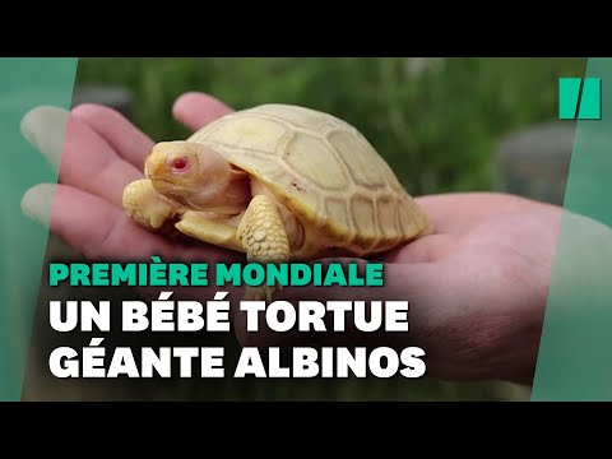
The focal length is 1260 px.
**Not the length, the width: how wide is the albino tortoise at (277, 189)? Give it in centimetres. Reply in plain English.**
The estimated width of the albino tortoise at (277, 189) is 4.6 cm.

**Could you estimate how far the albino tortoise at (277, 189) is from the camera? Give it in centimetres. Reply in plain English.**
The distance from the camera to the albino tortoise at (277, 189) is 29.0 cm.

